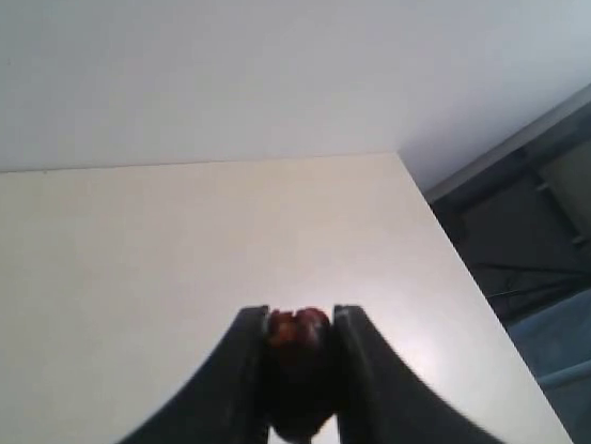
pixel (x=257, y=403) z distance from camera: 95 millimetres.
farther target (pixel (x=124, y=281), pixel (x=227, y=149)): Pixel (x=227, y=149).
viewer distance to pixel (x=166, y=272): 486 millimetres.
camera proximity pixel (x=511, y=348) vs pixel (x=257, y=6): Pixel (x=257, y=6).
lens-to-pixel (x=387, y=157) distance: 930 millimetres.
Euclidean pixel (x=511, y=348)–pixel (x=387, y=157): 372 millimetres.
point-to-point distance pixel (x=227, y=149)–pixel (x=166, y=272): 174 millimetres.
